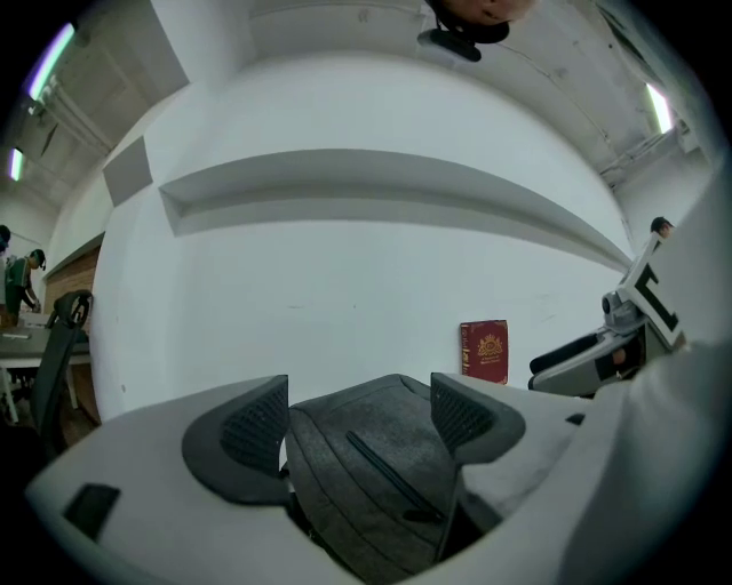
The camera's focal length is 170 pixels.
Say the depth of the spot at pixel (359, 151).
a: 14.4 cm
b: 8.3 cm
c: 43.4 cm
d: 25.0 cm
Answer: c
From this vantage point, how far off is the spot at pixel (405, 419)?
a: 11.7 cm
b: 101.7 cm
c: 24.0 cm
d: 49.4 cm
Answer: c
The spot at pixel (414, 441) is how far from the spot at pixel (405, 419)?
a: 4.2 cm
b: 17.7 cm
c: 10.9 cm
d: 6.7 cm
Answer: a
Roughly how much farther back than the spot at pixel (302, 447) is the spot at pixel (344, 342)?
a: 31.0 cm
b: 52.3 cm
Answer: a
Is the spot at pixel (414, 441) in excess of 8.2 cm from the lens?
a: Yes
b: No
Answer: a
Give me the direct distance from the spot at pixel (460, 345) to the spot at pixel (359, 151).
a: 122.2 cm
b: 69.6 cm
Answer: b
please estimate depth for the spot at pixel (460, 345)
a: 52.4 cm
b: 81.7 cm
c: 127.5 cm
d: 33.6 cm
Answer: a
